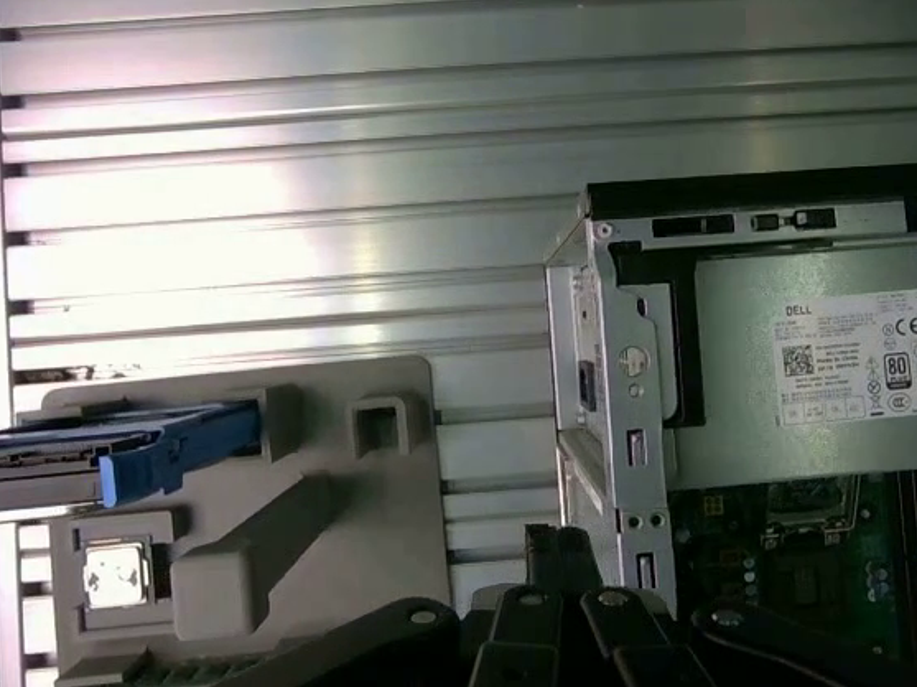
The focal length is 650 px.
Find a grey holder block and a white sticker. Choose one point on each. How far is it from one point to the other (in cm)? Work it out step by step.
Grey holder block: at (382, 422), depth ≈ 35.2 cm
White sticker: at (909, 351), depth ≈ 21.9 cm
Offset in the image plane ≈ 21.0 cm
Depth offset = 35.2 - 21.9 = 13.3 cm
Straight-line distance = sqrt(offset in the image plane^2 + depth offset^2) = sqrt(21.0^2 + 13.3^2) = 24.9 cm
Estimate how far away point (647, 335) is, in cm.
20.3
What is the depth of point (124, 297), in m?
0.371
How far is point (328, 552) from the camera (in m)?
0.362
